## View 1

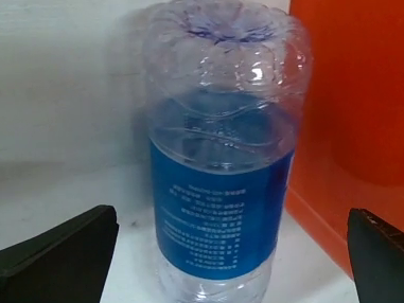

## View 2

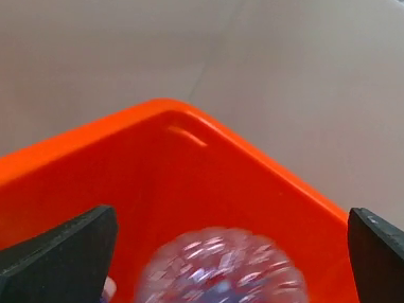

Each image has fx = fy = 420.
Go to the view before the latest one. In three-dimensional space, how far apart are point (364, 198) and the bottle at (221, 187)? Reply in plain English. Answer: Between point (364, 198) and the bottle at (221, 187), the distance is 0.087 m.
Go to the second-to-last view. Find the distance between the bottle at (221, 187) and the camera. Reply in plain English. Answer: Measured from the camera, the bottle at (221, 187) is 0.146 m away.
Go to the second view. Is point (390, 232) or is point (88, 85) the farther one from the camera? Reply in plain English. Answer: Ranking point (390, 232) and point (88, 85) by depth, the farther comes out as point (88, 85).
